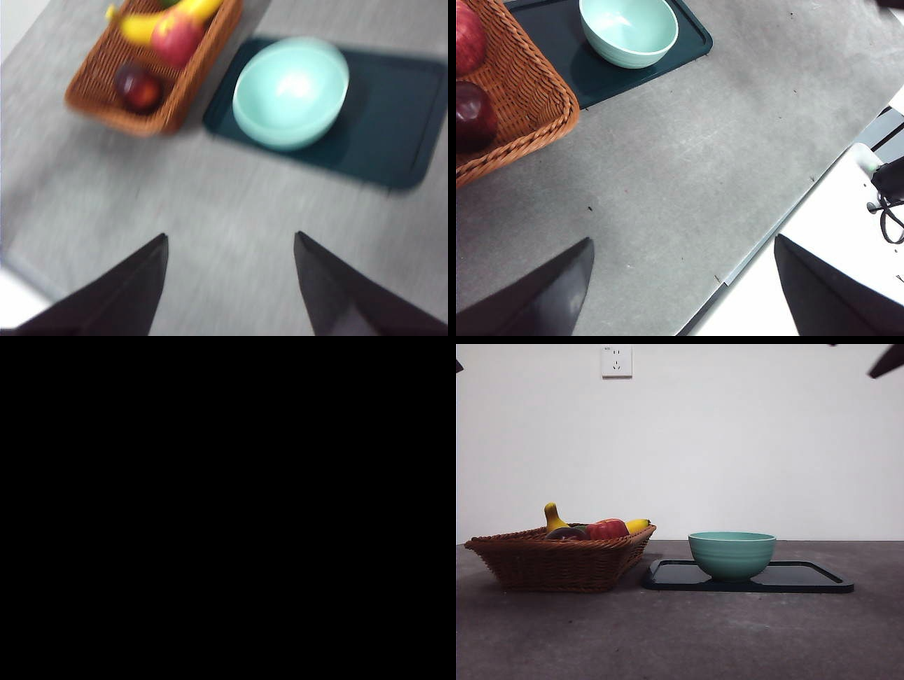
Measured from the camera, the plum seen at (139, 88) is 16.5 inches away.
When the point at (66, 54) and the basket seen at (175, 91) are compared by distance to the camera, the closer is the basket seen at (175, 91).
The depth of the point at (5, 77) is 25.5 inches.
